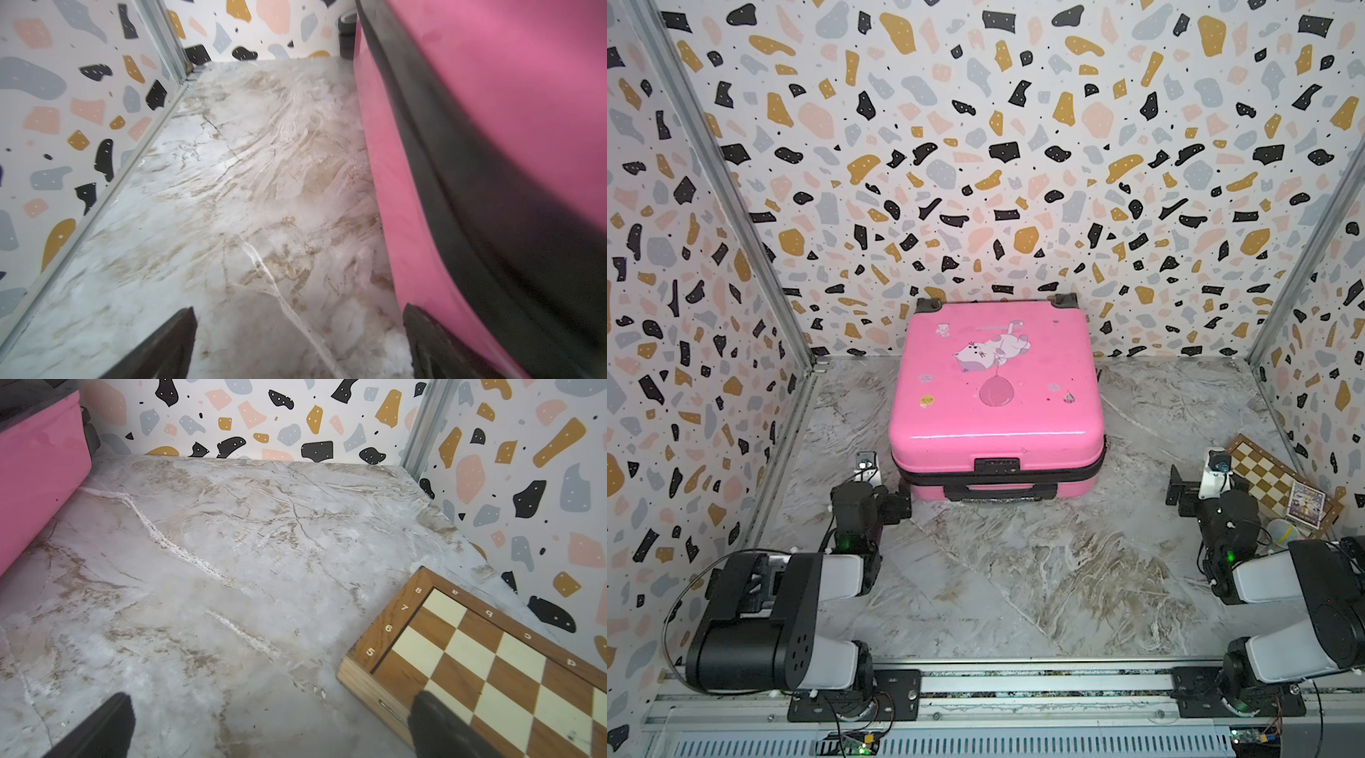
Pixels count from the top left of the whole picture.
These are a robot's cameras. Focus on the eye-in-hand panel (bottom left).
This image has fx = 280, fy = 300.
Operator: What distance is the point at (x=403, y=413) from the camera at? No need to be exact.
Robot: 46 cm
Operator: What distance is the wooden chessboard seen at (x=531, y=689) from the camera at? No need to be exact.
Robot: 20 cm
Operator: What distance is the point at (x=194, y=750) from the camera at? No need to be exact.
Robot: 16 cm
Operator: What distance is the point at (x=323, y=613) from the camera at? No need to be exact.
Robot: 25 cm
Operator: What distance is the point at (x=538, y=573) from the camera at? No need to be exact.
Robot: 34 cm
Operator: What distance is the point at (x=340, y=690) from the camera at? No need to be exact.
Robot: 21 cm
